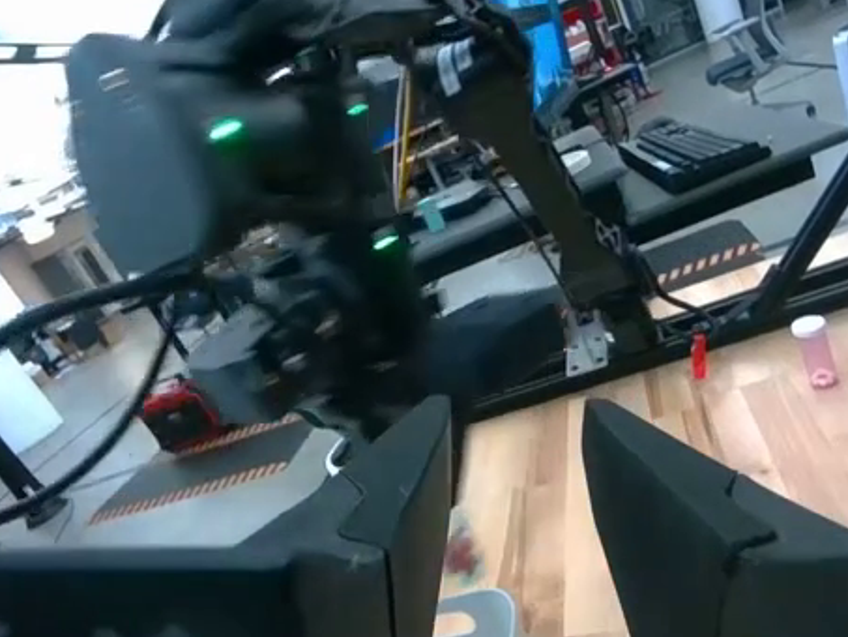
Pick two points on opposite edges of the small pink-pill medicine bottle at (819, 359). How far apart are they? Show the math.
Physical size ~ 6.5 cm
Endpoints: (805, 317), (829, 386)
Apparent size = sqrt((829 - 805)**2 + (386 - 317)**2) = 73 px
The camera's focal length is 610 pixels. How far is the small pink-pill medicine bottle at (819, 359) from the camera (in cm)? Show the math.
Depth = focal length * physical size / apparent size = 610 * 6.5 / 73 = 54.3 cm
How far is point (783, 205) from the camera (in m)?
0.928
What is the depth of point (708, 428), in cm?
54.6
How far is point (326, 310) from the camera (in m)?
0.247
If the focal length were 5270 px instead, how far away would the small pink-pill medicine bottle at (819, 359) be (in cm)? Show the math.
Depth = focal length * physical size / apparent size = 5270 * 6.5 / 73 = 469.2 cm
